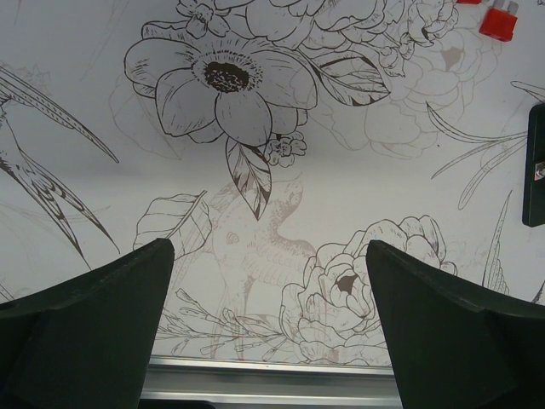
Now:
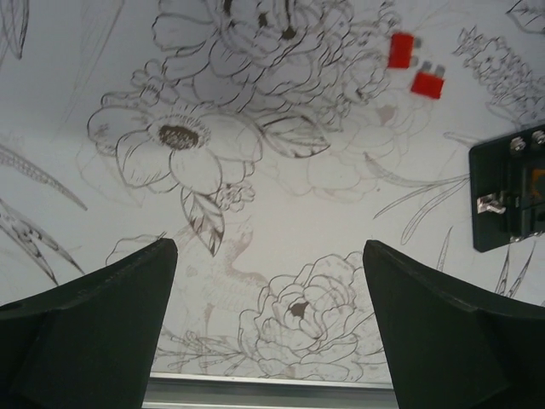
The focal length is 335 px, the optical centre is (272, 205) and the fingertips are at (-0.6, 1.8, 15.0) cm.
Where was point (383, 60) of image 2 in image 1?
out of view
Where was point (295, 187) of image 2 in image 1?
[351, 140]
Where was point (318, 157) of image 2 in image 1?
[377, 105]
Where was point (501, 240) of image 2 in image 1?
out of view
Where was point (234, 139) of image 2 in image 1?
[288, 81]
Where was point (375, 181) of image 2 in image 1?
[436, 136]
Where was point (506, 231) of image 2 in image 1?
out of view
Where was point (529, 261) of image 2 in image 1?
out of view
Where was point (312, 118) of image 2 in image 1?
[373, 59]
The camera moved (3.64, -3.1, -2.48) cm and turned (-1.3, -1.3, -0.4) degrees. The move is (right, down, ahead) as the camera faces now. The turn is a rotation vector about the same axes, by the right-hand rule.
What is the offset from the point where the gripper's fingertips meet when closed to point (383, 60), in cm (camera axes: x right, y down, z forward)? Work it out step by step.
Match in image 1: out of view, so can't triangulate
Estimated depth ≈ 19.9 cm
Right of the camera = (x − centre x) × depth ÷ focal length = (383 − 272) × 19.9 ÷ 335 = 6.6 cm
Down from the camera = (y − centre y) × depth ÷ focal length = (60 − 205) × 19.9 ÷ 335 = -8.6 cm
Offset = (right, down, depth) − fingertips = (6.6, -8.6, 19.9) − (-0.6, 1.8, 15.0) = (7.2, -10.4, 4.9) cm
Between the fingers? no
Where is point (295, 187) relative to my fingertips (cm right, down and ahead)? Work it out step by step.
Match in image 1: (351, 140)
Lens distortion: small
Without the rotation = (351, 140) rotated by (1.3, 1.3, 0.4) degrees = (360, 132)
Shift in x = 360 − 295 = 65 px
Pixels from centre = 360 − 272 = 88 px
Depth = (focal length × move right − pixels from centre × move ahead) ÷ shift = (335 × 3.64 − 88 × (-2.48)) ÷ 65 = (1219.4 − (-218.24)) ÷ 65 = 1437.64 ÷ 65 = 22.1 cm
Right of the camera = (x − centre x) × depth ÷ focal length = (295 − 272) × 22.1 ÷ 335 = 1.5 cm
Down from the camera = (y − centre y) × depth ÷ focal length = (187 − 205) × 22.1 ÷ 335 = -1.2 cm
Offset = (right, down, depth) − fingertips = (1.5, -1.2, 22.1) − (-0.6, 1.8, 15.0) = (2.1, -3.0, 7.1) cm
Between the fingers? no
